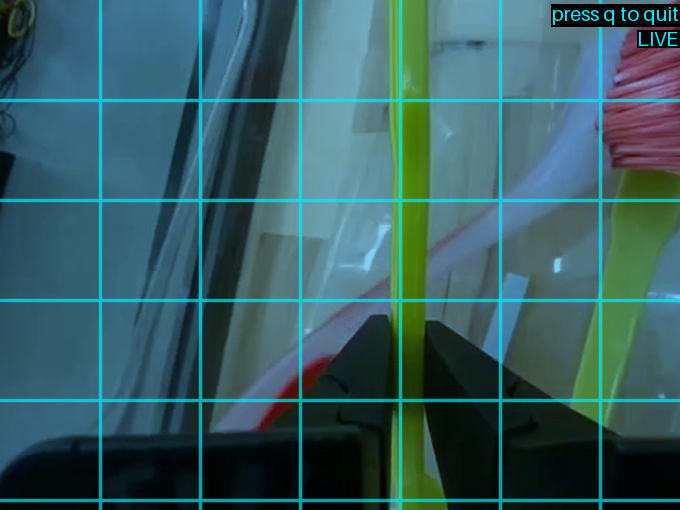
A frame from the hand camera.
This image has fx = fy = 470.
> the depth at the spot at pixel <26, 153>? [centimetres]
roughly 227 cm
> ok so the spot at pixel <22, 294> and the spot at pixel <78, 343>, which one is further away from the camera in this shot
the spot at pixel <22, 294>
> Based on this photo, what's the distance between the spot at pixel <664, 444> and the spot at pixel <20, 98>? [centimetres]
roughly 305 cm
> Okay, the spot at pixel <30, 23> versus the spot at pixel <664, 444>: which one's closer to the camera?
the spot at pixel <664, 444>
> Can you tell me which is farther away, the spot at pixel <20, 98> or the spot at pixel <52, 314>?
the spot at pixel <20, 98>
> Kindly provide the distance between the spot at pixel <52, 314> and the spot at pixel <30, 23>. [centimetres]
roughly 166 cm
